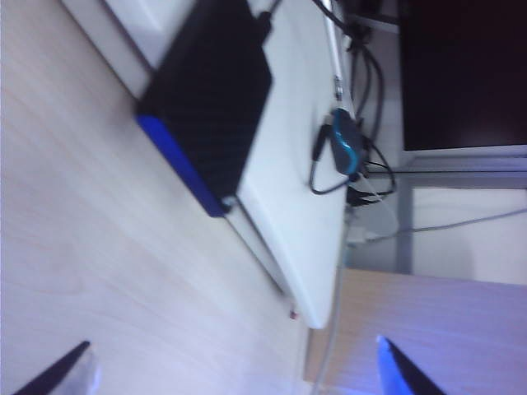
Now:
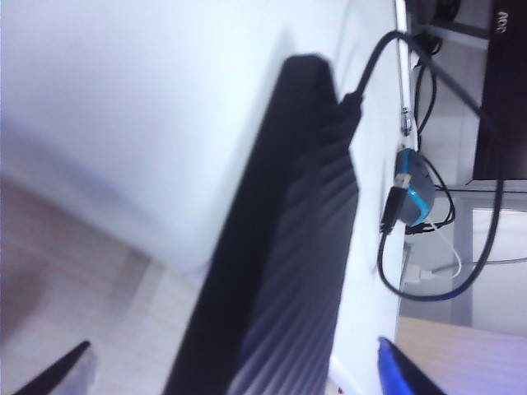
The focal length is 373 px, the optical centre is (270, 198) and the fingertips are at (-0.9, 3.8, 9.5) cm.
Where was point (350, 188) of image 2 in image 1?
[262, 64]
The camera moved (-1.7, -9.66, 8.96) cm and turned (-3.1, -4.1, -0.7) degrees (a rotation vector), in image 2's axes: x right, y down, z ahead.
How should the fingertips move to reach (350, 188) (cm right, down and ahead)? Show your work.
Same point in image 1: (262, 64)
Lens distortion: small
Without the rotation = (262, 64) rotated by (3.1, 4.1, 0.7) degrees = (291, 41)
Disparity in y = 41 − 188 = -147 px
Pixels from centre = 41 − 198 = -157 px
Depth = (focal length × move down − pixels from centre × move ahead) ÷ disparity = (373 × (-9.66) − (-157) × 8.96) ÷ (-147) = (-3603.18 − (-1406.72)) ÷ (-147) = -2196.46 ÷ (-147) = 14.9 cm
Right of the camera = (x − centre x) × depth ÷ focal length = (350 − 270) × 14.9 ÷ 373 = 3.2 cm
Down from the camera = (y − centre y) × depth ÷ focal length = (188 − 198) × 14.9 ÷ 373 = -0.4 cm
From the fingertips = (right, down, depth) − fingertips = (3.2, -0.4, 14.9) − (-0.9, 3.8, 9.5) = (4.1, -4.2, 5.4) cm
Between the fingers? no
